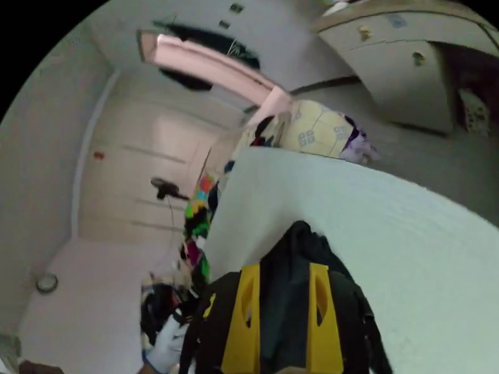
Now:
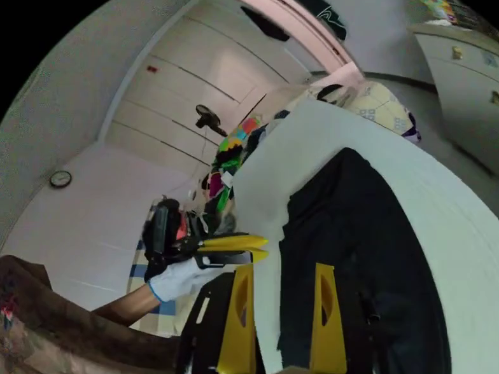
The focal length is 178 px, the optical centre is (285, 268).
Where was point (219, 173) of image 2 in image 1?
[193, 240]
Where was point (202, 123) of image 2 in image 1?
[162, 194]
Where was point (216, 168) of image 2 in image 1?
[189, 236]
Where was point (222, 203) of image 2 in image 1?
[206, 268]
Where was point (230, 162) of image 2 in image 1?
[199, 226]
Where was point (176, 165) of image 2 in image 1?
[153, 240]
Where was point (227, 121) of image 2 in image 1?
[185, 185]
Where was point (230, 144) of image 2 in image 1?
[194, 208]
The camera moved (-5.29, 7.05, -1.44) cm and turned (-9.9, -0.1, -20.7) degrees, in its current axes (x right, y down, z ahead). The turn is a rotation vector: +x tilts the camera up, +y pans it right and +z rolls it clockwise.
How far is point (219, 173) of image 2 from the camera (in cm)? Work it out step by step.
In image 1: (193, 240)
Lens distortion: too large to triangulate
Estimated depth ≈ 128.0 cm
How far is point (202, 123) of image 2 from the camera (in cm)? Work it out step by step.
In image 1: (162, 194)
Lens distortion: too large to triangulate
Estimated depth ≈ 171.0 cm
